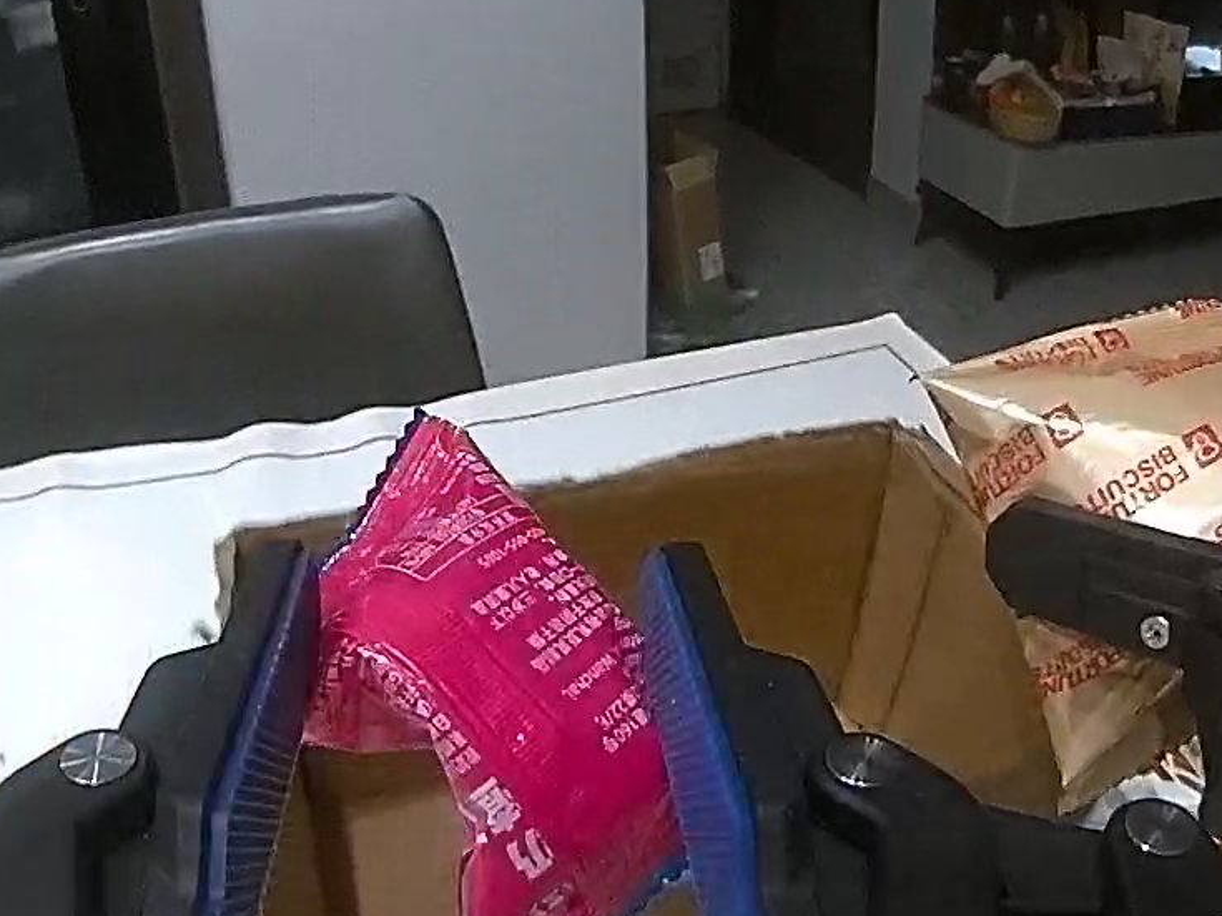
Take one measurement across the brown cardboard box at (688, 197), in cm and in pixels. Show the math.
Real size ≈ 27.5 cm
Opposite edges: (688, 133), (688, 306)
Apparent size = 306 - 133 = 173 px
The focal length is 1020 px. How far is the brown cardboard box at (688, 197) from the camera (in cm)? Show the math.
Distance from the camera = focal length * real size / apparent size = 1020 * 27.5 / 173 = 162.1 cm
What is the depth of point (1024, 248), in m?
2.355
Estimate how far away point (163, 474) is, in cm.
59.3
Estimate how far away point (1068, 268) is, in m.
2.343
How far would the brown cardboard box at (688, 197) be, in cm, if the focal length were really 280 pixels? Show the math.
Distance from the camera = focal length * real size / apparent size = 280 * 27.5 / 173 = 44.5 cm
